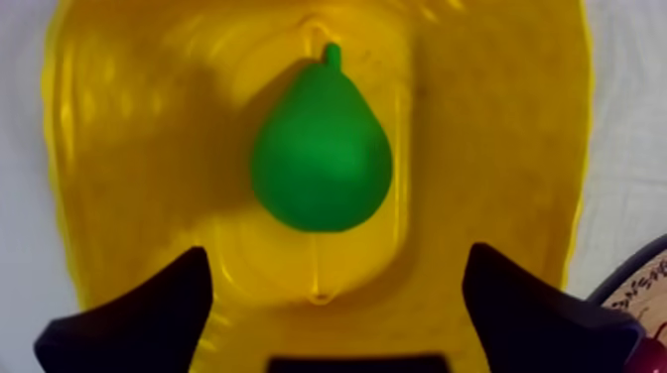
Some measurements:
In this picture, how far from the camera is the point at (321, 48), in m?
0.200
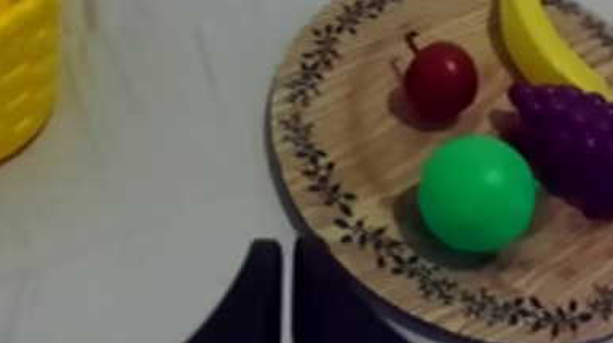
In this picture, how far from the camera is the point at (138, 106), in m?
0.423
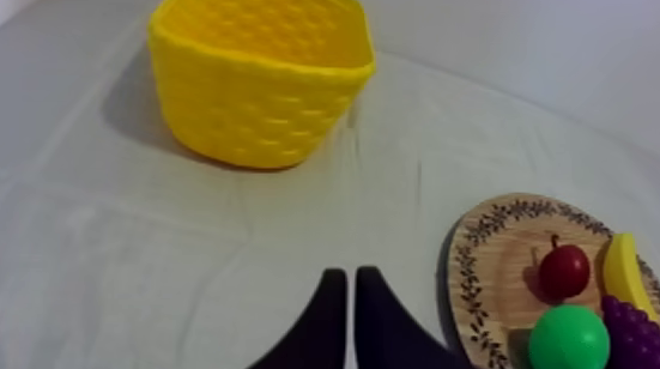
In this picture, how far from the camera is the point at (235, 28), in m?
0.521
